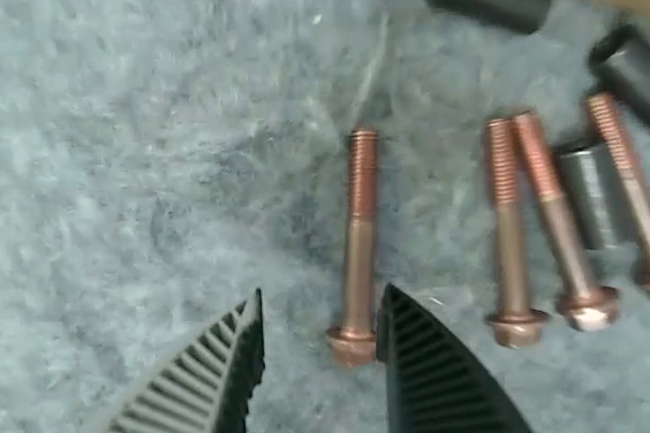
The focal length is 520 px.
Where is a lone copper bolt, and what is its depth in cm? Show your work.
Position in the image: (357, 236)
Edge pixels: (351, 364), (354, 130)
Size in pixels = sqrt((354 - 351)^2 + (364 - 130)^2) = 234 px
Physical size ≈ 7.3 cm
Depth = focal length * physical size / size in pixels = 520 * 7.3 / 234 = 16.2 cm
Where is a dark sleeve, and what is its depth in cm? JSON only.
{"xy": [591, 196], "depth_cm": 16.4}
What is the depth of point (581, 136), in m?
0.170
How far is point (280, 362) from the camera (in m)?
0.172
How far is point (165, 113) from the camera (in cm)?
15.8
